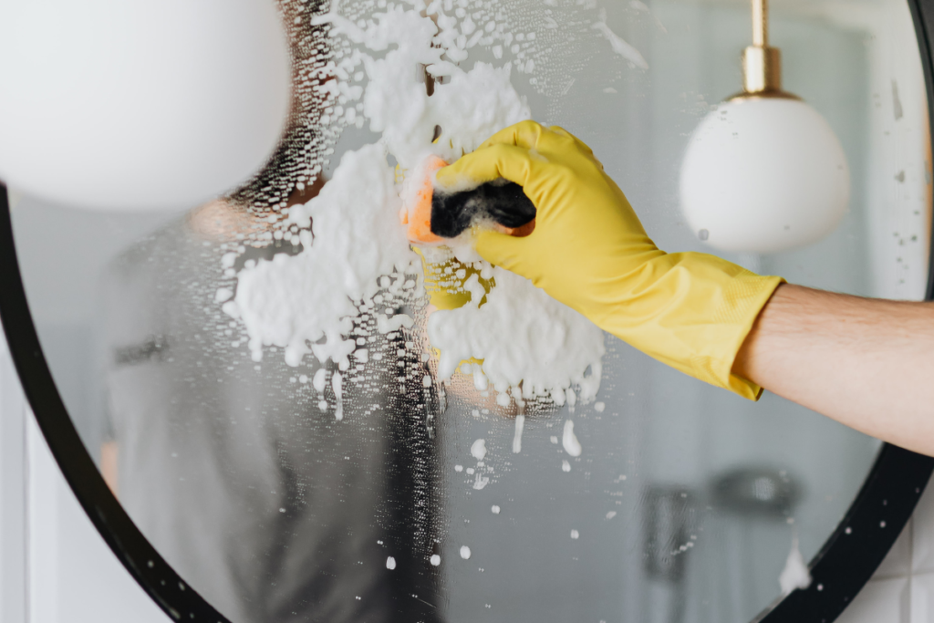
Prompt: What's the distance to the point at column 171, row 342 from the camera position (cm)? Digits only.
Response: 48.4

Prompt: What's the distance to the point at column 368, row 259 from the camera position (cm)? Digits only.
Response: 49.1

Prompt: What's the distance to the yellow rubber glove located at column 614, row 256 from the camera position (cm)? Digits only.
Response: 48.9

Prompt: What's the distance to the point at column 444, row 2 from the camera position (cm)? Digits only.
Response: 49.2

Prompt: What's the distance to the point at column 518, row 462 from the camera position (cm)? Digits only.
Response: 52.6

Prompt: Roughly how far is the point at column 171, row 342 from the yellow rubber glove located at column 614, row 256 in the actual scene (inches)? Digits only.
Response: 11.5

